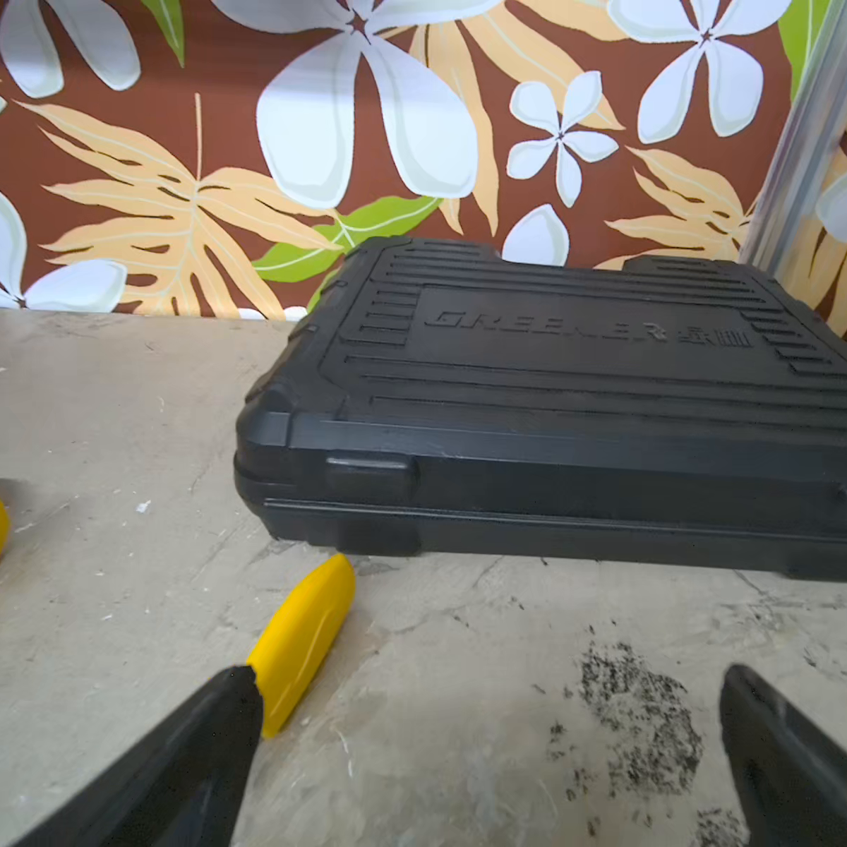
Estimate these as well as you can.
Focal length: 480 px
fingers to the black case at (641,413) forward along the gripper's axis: 15 cm
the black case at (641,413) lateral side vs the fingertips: Right
